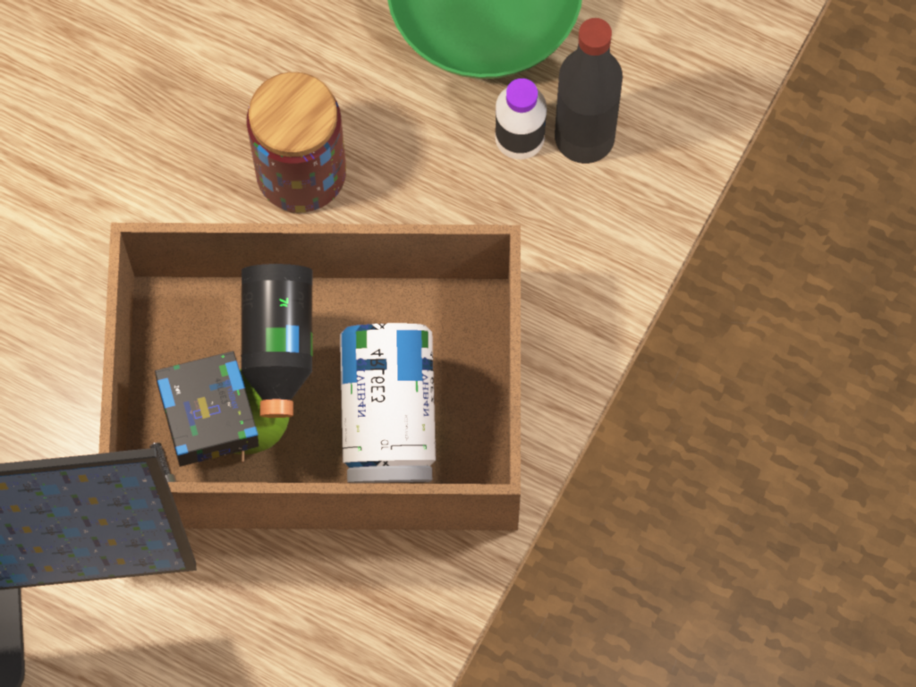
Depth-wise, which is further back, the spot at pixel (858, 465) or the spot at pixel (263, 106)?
the spot at pixel (858, 465)
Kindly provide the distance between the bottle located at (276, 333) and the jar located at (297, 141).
0.6 ft
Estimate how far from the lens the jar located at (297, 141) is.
8.4 ft
